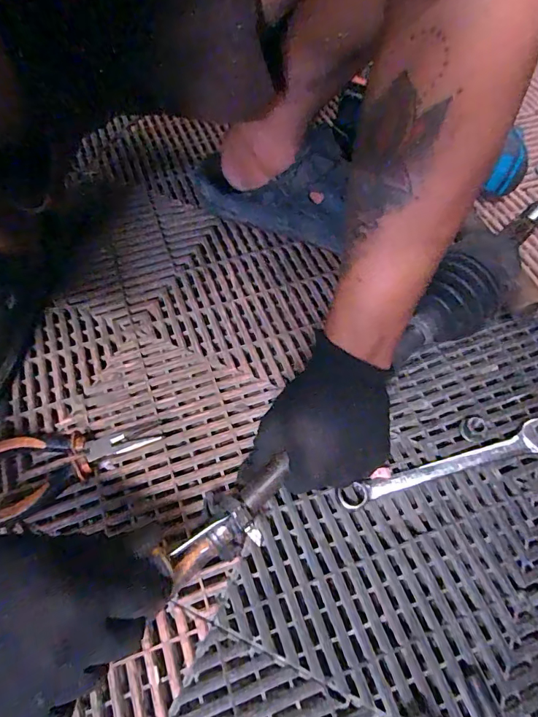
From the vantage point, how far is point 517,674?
0.938ft

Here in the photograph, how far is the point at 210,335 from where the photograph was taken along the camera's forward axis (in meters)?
0.450

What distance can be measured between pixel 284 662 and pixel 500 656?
0.504 ft

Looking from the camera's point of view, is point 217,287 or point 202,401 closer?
point 202,401

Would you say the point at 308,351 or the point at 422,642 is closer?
the point at 422,642

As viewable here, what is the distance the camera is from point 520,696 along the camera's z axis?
0.917 feet

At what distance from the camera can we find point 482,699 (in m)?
0.270

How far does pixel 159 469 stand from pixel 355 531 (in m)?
0.174

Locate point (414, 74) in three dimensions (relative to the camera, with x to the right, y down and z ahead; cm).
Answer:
(7.2, -13.9, 21.8)

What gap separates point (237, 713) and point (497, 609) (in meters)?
0.200

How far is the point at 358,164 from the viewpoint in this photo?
0.265 metres

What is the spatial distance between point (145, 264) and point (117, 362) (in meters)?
0.135

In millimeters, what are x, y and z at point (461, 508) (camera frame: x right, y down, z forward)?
(160, 125, 346)

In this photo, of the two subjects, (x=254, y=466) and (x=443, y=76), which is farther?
(x=254, y=466)

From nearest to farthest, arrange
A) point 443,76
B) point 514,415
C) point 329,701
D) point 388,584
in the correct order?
point 443,76 < point 329,701 < point 388,584 < point 514,415

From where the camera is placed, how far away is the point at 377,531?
0.339 m

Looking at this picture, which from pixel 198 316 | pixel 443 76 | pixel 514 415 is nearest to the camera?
pixel 443 76

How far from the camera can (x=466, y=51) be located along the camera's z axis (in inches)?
7.82

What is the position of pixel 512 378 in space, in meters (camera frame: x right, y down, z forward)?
(0.239, 0.021, 0.419)

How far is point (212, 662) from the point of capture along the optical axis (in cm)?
29.0

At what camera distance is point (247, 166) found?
1.584 feet

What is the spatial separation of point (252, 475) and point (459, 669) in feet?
0.649

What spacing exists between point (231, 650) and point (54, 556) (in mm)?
146
